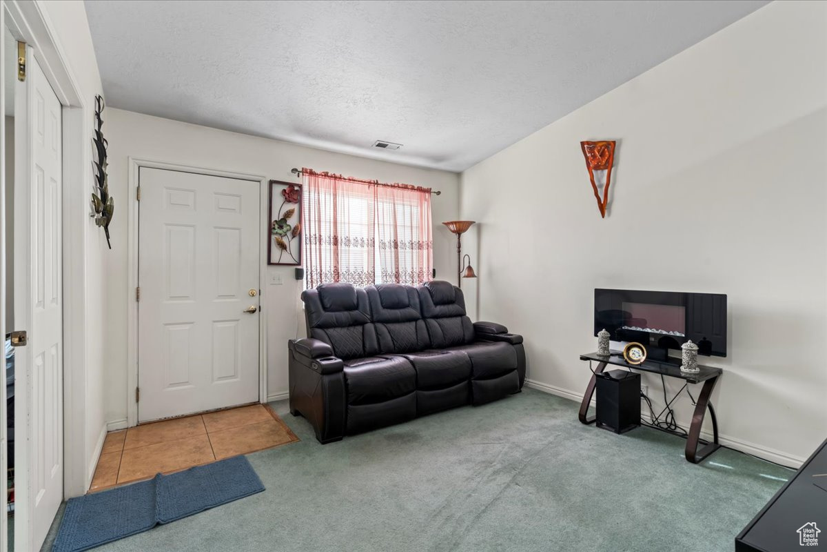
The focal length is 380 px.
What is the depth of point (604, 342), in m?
3.100
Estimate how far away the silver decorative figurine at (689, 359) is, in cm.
256.2
